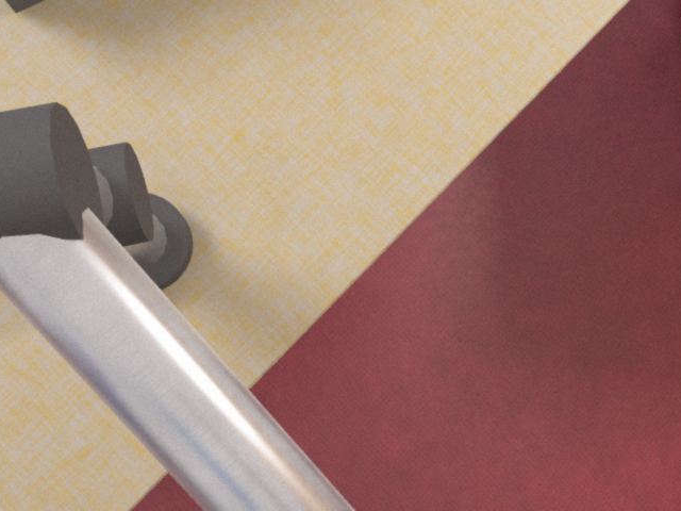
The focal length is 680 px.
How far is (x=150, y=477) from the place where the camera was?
2.075 ft

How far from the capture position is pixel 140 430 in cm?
31.7

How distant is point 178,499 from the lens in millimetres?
1223

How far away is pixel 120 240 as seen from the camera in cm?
46.1

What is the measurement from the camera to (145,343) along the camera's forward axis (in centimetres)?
31.0

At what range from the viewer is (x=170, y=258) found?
2.059 feet

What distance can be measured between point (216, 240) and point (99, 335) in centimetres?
36.6

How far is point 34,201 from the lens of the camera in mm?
292

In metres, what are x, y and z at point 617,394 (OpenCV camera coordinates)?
(0.539, 0.270, 1.300)

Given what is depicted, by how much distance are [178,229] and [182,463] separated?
346mm

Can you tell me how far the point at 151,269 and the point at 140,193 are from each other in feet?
0.52

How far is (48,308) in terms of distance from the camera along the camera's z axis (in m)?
0.30

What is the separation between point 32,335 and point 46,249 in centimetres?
38.6

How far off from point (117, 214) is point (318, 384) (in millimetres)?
871

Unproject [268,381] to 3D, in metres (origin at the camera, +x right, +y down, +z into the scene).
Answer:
(-0.133, 0.234, 1.263)

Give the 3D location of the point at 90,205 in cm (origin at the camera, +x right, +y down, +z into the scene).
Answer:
(-12.2, -2.4, 33.7)

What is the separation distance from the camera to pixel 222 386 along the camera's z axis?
0.33 m
